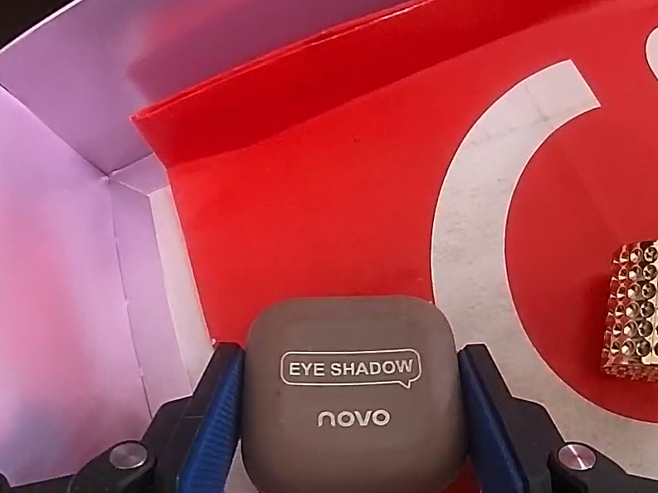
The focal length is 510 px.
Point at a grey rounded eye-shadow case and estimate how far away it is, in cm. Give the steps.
Pixel: (353, 407)
Edges: (243, 403), (460, 397)
Size in pixels = sqrt((460 - 243)^2 + (403 - 397)^2) = 217 px
True size ≈ 4.5 cm
Distance from the camera = focal length * true size / size in pixels = 510 * 4.5 / 217 = 10.6 cm
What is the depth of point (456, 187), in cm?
14.1
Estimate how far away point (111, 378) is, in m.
0.125
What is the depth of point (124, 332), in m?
0.140
